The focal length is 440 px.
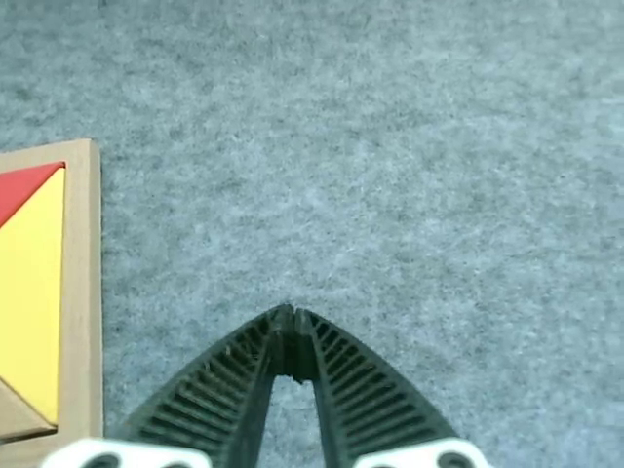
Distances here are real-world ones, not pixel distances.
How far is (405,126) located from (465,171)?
31mm

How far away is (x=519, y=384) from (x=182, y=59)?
190 millimetres

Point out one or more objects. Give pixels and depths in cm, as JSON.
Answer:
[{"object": "tray", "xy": [82, 292], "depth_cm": 15.5}]

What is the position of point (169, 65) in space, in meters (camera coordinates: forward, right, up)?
(0.200, -0.070, 0.076)

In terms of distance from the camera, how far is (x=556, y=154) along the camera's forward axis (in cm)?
17.3

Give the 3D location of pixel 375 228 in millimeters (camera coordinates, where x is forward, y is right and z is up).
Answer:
(166, 20, 2)

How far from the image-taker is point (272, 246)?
16.4cm

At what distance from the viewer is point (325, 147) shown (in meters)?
0.180

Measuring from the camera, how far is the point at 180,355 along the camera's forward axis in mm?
152

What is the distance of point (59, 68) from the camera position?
0.202m

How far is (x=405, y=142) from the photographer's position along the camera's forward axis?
179 millimetres

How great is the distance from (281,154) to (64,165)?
0.085 metres

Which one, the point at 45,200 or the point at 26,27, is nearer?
the point at 45,200

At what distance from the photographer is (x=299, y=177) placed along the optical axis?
0.575 feet

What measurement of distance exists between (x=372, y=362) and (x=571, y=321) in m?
0.088

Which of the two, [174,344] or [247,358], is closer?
[247,358]

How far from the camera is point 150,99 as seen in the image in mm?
193

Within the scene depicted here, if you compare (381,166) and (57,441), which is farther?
(381,166)
